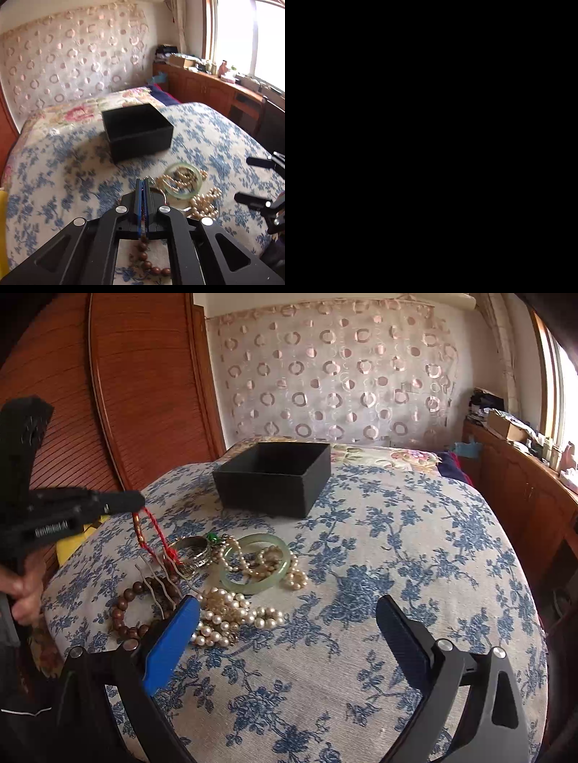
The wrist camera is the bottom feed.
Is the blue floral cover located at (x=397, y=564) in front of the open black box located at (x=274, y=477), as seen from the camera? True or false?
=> True
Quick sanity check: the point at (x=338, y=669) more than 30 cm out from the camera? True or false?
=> False
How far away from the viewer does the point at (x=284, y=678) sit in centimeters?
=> 13 cm
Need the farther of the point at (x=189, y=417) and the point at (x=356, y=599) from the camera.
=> The point at (x=189, y=417)
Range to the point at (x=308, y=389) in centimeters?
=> 173 cm
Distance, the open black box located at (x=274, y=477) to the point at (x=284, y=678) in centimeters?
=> 20 cm
